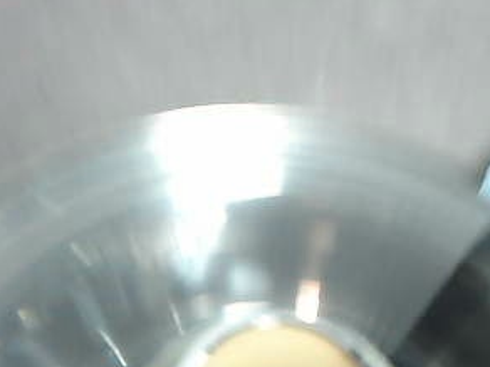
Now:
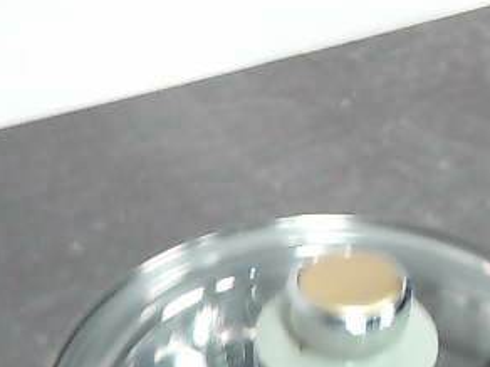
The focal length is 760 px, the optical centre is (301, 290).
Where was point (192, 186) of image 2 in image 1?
out of view
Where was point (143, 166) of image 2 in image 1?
out of view
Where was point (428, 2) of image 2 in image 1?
out of view
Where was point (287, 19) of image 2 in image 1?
out of view
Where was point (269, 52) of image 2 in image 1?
out of view
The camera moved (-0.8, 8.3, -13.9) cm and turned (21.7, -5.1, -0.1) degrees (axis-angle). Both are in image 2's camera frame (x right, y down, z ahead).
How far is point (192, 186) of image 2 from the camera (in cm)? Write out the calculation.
Same point in image 1: out of view, so can't triangulate
Depth ≈ 67.8 cm
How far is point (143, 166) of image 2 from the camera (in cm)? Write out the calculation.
Same point in image 1: out of view, so can't triangulate
Depth ≈ 70.3 cm
